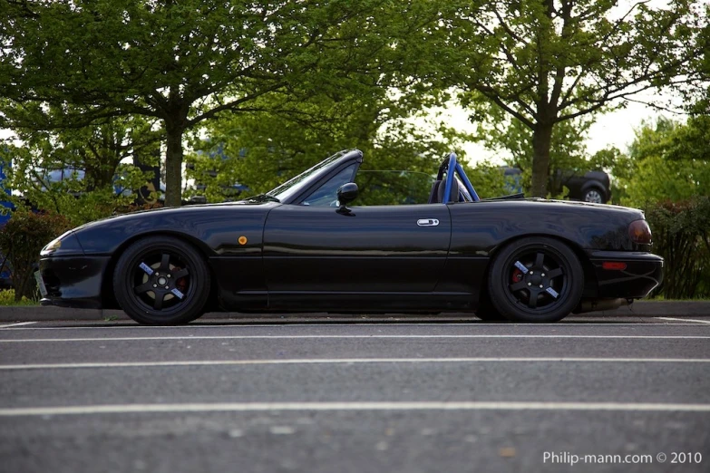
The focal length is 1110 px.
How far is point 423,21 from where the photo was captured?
59.0 feet

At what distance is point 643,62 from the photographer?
1822cm

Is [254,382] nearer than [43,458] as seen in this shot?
No

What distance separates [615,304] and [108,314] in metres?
4.77

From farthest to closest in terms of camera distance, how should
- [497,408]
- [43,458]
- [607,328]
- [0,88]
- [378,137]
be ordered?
[378,137] > [0,88] > [607,328] > [497,408] > [43,458]

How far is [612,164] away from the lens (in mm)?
41250

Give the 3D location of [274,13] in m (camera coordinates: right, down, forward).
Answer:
(-1.18, -3.26, 16.23)

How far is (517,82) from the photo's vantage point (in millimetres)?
18484

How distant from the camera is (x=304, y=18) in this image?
16.2 meters

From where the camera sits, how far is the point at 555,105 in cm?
1895

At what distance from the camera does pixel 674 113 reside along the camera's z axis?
18.6 meters

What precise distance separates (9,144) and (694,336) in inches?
806

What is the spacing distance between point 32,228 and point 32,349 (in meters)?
5.78

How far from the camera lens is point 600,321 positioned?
9.55m

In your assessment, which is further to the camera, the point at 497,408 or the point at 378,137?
the point at 378,137

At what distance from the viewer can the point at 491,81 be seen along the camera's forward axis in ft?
60.7

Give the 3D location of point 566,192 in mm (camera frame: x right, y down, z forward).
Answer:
(7730, -1609, 40781)

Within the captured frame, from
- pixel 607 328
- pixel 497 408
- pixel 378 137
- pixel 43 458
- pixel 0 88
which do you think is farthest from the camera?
pixel 378 137

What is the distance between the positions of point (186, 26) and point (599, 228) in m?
8.57

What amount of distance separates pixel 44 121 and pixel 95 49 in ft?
7.17

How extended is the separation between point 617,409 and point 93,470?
200cm

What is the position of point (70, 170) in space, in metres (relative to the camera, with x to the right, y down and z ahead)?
(-8.14, -1.88, 31.88)

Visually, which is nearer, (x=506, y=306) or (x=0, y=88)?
(x=506, y=306)
